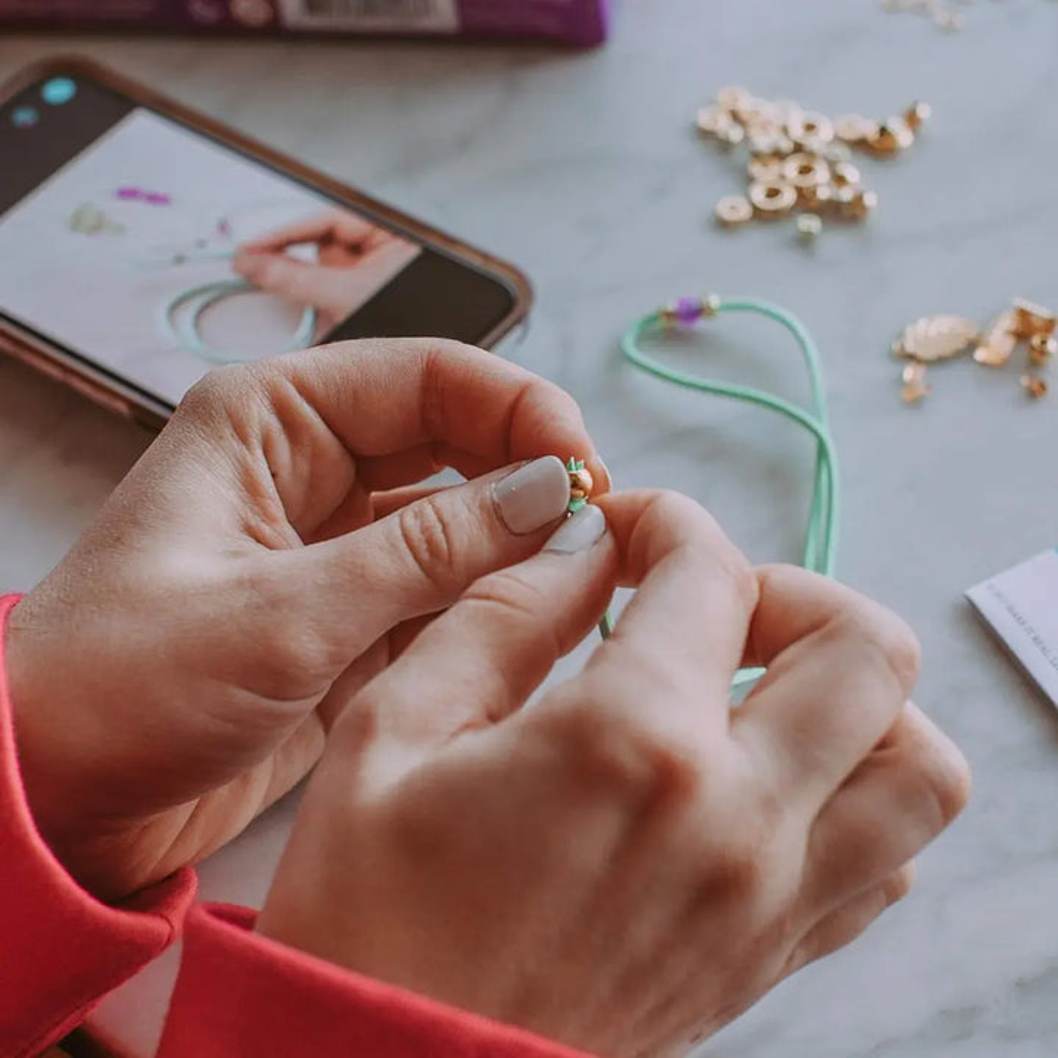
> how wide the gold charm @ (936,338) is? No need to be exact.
0.01 meters
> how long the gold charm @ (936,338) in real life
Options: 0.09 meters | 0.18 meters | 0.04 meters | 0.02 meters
0.02 meters
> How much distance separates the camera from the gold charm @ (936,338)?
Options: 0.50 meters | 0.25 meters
0.50 meters
